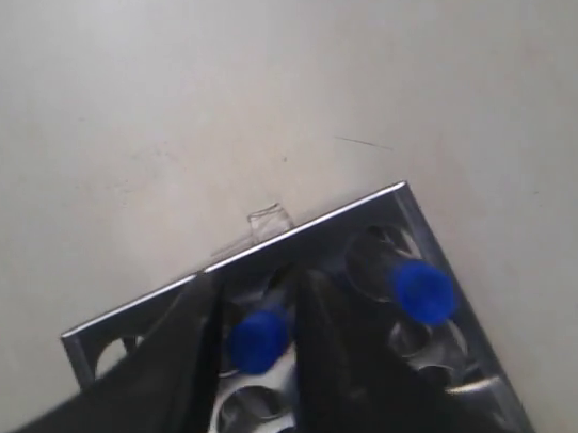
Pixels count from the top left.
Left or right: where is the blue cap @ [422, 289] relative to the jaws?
right
